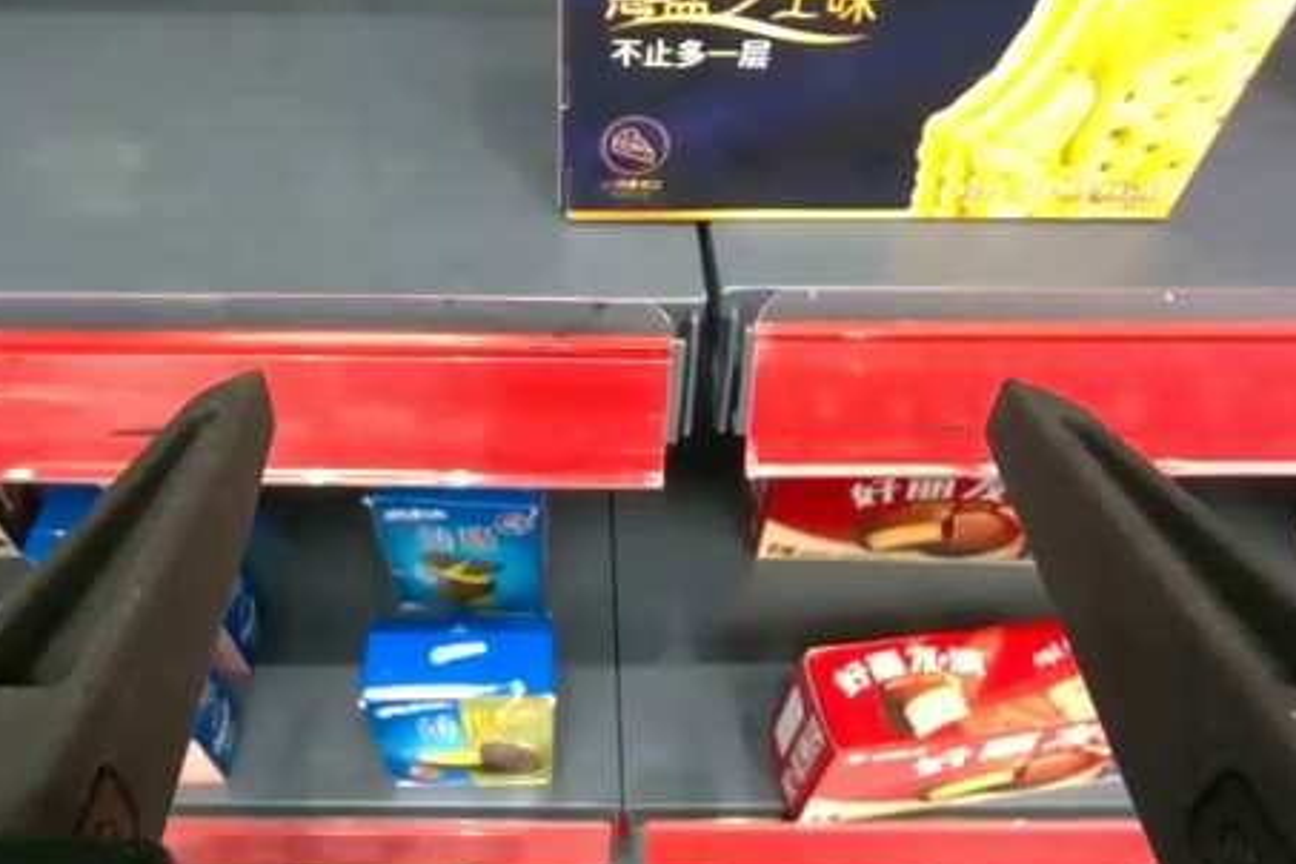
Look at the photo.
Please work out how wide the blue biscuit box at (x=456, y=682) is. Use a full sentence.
To fit around the blue biscuit box at (x=456, y=682), the fingers should spread 9.6cm.
